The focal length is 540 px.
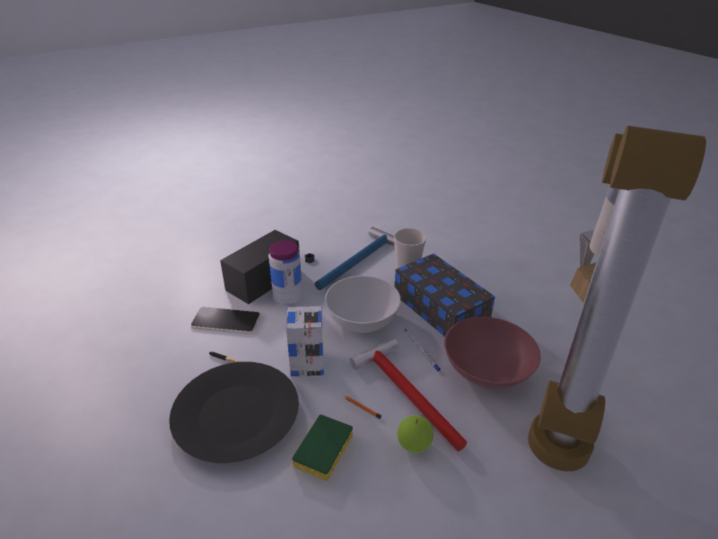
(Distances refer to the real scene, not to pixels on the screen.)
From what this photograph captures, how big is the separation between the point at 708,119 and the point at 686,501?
2.037 m

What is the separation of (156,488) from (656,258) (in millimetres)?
1349

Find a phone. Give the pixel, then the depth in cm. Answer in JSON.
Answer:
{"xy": [225, 320], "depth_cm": 123.6}

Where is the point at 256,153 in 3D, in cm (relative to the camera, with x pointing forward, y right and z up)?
(201.4, -38.6, 43.6)

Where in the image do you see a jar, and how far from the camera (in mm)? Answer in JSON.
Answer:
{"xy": [285, 272], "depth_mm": 1234}

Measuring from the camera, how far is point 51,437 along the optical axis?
982mm

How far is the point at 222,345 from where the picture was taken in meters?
1.181

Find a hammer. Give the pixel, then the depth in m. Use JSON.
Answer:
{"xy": [357, 257], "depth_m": 1.420}

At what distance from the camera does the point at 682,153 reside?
657mm

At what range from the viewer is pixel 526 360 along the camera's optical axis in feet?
3.651

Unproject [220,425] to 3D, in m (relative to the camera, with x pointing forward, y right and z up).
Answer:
(1.003, -0.259, -0.291)

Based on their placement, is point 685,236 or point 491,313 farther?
point 685,236

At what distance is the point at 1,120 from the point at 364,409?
2143mm

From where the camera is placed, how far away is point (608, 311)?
783mm

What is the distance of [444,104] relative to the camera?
8.110 ft

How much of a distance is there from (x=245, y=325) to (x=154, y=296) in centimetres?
26.7

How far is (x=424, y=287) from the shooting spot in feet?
4.034

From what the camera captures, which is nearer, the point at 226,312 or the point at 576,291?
the point at 576,291

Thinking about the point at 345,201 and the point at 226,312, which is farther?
the point at 345,201

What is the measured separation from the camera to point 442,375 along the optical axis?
3.660 feet

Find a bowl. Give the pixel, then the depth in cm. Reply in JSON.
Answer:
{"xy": [363, 303], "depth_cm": 128.9}
